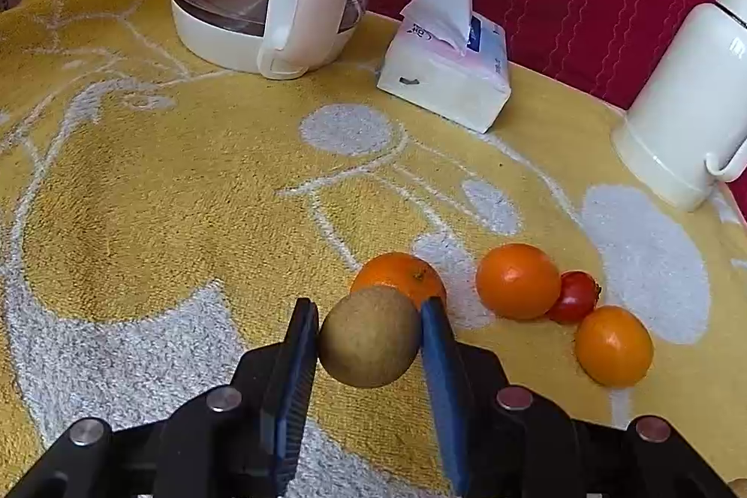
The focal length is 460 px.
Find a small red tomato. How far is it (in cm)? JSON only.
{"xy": [579, 288], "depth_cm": 21.5}
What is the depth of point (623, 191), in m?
0.348
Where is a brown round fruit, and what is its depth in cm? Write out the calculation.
Position in the image: (371, 336)
Endpoints: (332, 376), (409, 298)
Apparent size = √((409 - 332)² + (376 - 298)²) = 110 px
Real size ≈ 3.0 cm
Distance = focal length × real size / apparent size = 460 × 3.0 / 110 = 12.5 cm
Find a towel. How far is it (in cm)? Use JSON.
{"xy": [70, 217], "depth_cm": 17.2}
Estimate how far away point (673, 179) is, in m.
0.365
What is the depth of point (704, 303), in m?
0.274
